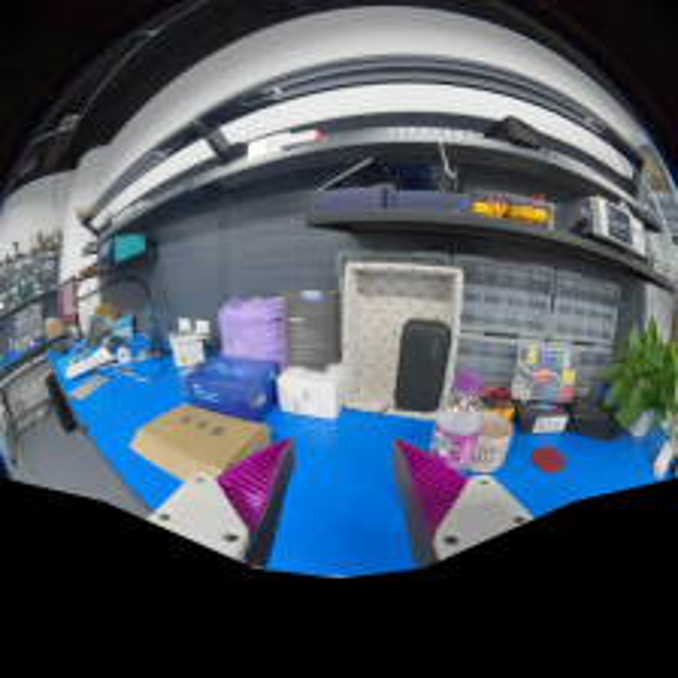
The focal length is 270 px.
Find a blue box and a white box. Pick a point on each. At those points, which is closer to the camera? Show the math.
Blue box: at (231, 385), depth ≈ 53.2 cm
White box: at (307, 391), depth ≈ 60.2 cm
Compare the depths: 53.2 < 60.2
Closer: blue box
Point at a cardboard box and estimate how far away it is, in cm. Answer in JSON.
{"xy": [198, 437], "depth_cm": 40.5}
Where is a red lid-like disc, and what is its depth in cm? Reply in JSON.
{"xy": [549, 458], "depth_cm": 37.0}
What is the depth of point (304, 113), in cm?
65.9
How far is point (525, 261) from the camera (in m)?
0.629
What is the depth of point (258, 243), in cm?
89.8
